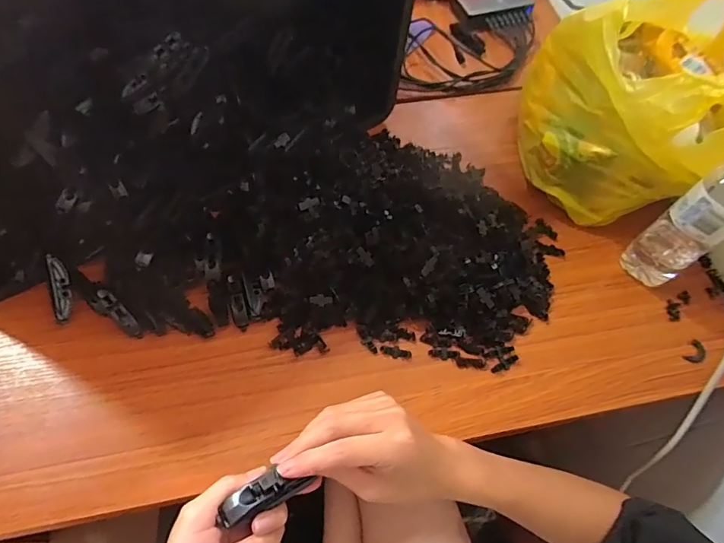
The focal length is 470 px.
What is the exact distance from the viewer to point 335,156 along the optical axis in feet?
2.16

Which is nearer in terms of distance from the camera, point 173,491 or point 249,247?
point 173,491

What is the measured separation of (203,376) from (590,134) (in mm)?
538

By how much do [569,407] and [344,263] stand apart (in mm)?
293

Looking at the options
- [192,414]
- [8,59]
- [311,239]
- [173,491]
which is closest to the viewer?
[173,491]

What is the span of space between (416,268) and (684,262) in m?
0.33

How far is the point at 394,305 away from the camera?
21.80 inches

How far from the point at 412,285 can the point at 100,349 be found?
363 mm

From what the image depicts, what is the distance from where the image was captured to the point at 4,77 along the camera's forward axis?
620 mm

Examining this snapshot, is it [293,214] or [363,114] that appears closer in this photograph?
[293,214]

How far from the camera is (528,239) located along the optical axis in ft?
2.06

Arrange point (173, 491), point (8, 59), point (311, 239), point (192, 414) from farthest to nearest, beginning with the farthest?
point (8, 59)
point (311, 239)
point (192, 414)
point (173, 491)

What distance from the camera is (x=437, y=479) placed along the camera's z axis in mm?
325

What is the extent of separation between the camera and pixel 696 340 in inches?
22.37

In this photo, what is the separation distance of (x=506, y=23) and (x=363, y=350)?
67.1 cm

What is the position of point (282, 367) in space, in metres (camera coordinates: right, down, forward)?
(-0.090, 0.109, 0.519)

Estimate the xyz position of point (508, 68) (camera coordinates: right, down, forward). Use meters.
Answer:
(0.230, -0.322, 0.787)

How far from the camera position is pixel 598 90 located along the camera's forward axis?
1.759 ft

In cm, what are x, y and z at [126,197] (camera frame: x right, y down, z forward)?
(-28.6, -8.8, 56.3)

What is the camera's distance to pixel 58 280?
529mm

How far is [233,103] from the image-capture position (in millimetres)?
659

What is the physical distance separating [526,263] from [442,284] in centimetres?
12.6

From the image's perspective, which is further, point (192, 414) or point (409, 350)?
point (409, 350)
